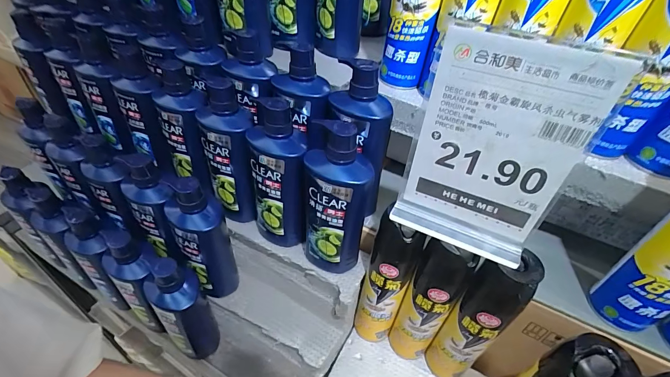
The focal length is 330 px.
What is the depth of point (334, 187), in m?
0.41
